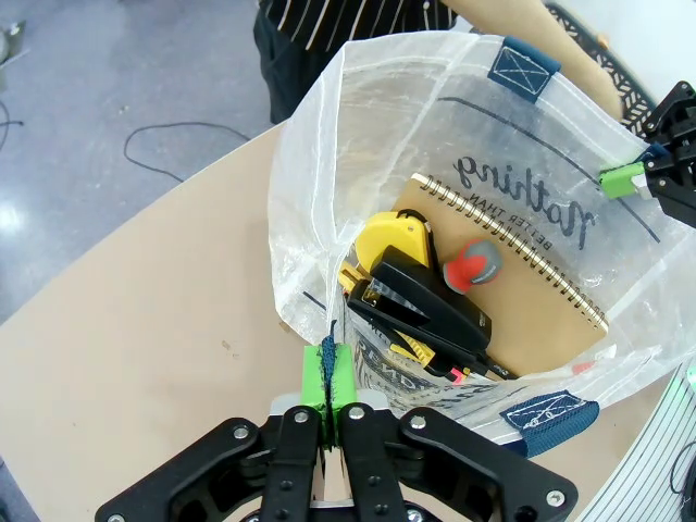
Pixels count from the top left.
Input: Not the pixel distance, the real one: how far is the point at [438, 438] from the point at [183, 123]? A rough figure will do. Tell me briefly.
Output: Estimated: 166 centimeters.
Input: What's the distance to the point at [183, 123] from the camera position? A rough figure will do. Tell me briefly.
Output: That's 145 centimeters.
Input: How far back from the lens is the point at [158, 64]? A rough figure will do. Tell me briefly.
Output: Depth: 153 centimeters.
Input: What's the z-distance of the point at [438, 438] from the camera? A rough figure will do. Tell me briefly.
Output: 9 centimeters or so.
